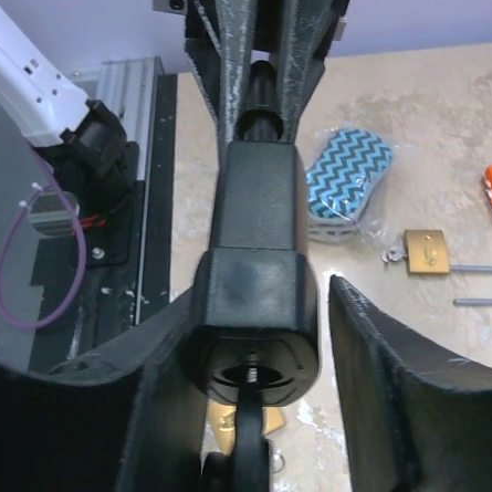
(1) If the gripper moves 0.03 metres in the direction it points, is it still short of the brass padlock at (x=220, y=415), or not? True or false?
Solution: true
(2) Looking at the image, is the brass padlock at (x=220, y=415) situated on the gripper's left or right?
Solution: left
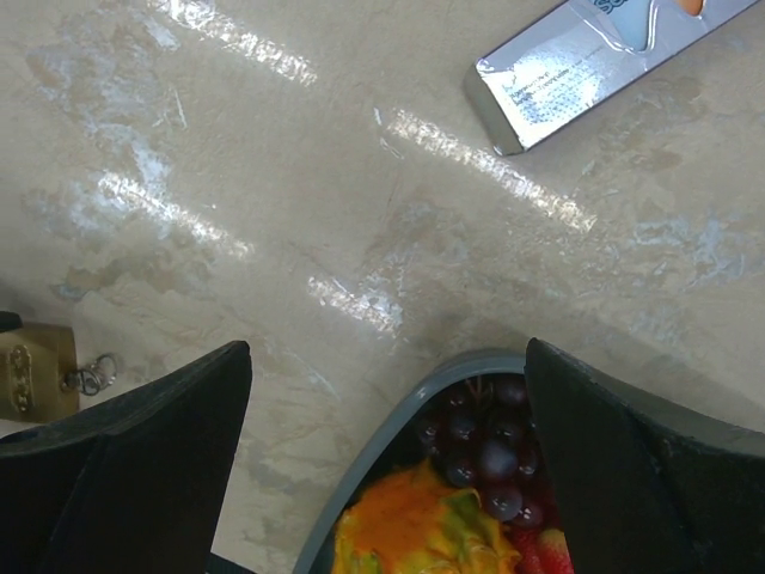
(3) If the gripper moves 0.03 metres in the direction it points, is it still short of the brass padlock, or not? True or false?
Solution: true
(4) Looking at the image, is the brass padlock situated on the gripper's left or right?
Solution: left
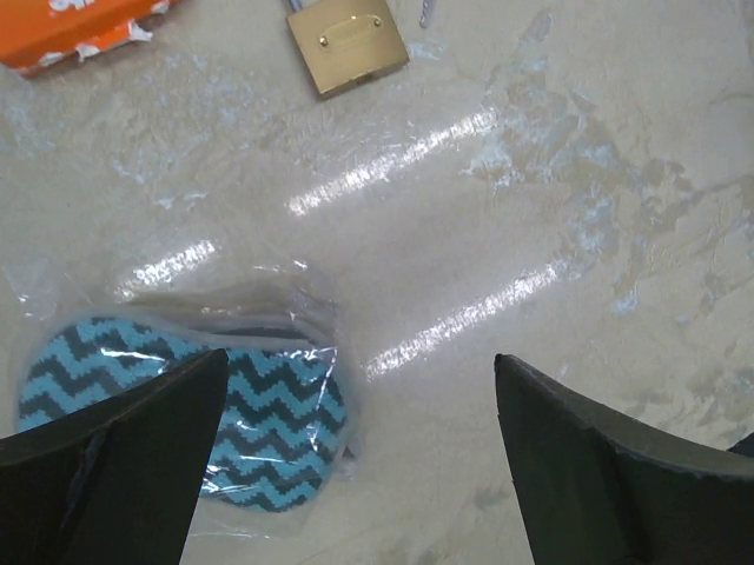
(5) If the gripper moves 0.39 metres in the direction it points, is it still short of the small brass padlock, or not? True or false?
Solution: false
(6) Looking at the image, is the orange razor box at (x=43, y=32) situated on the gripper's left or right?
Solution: left
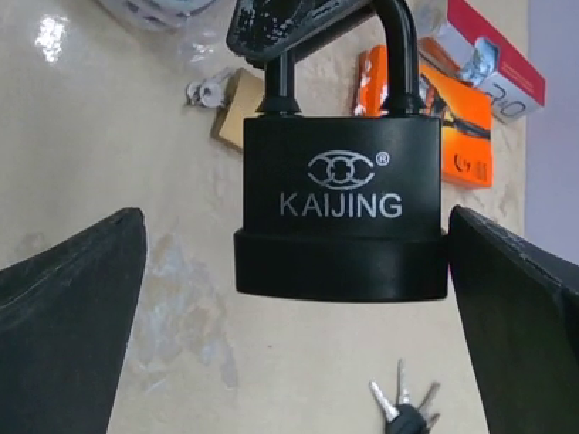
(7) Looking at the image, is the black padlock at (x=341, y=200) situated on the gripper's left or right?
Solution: right
